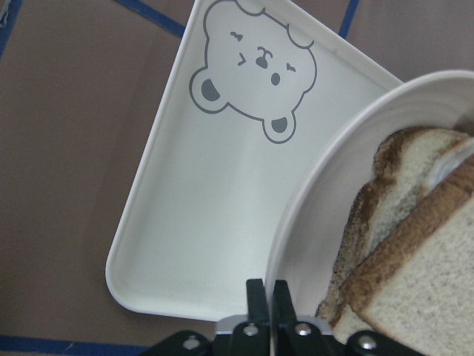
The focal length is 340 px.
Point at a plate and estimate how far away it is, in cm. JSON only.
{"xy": [265, 84], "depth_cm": 29.5}
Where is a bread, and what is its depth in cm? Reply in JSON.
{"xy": [412, 288], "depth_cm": 16.0}
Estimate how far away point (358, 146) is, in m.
0.157
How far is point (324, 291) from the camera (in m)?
0.168
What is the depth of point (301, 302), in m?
0.166
